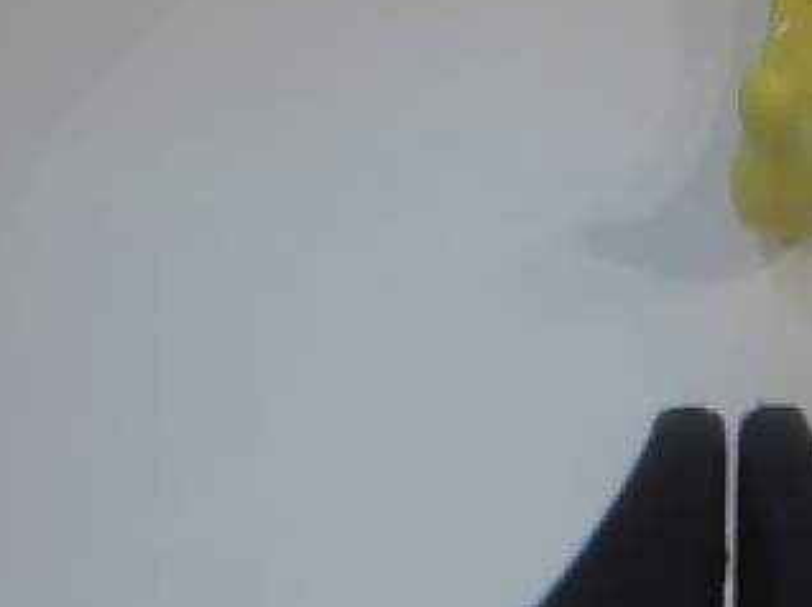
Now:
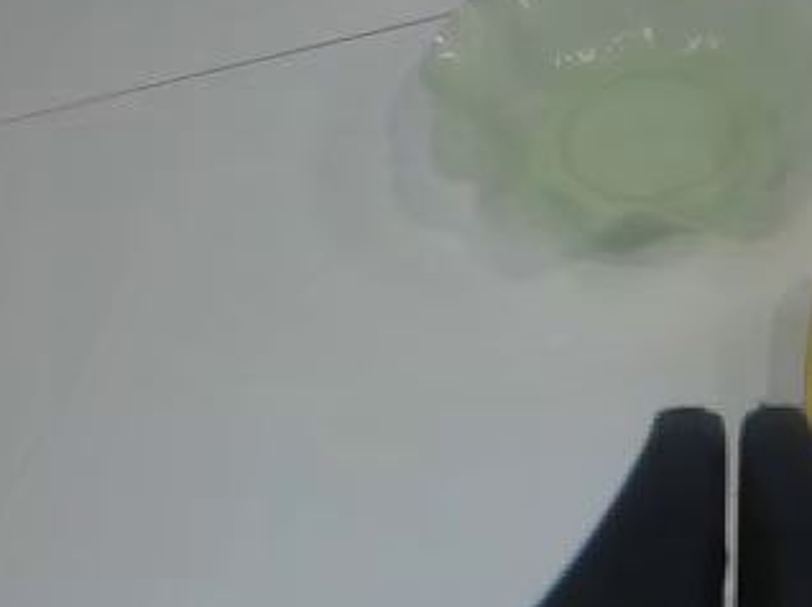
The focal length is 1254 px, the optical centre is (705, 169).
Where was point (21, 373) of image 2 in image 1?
out of view
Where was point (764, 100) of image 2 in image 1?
out of view
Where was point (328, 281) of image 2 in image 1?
out of view
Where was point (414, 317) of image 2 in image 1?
out of view
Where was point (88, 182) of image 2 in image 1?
out of view
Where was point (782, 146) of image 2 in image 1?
out of view
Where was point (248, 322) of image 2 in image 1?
out of view
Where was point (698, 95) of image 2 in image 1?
out of view
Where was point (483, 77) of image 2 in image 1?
out of view
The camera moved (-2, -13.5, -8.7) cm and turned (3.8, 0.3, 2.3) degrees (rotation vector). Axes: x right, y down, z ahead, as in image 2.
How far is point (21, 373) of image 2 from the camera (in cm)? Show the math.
In image 1: out of view, so can't triangulate
Depth by eye ~ 60.0 cm
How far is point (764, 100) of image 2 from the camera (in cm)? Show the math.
In image 1: out of view, so can't triangulate
Depth by eye ~ 66.1 cm
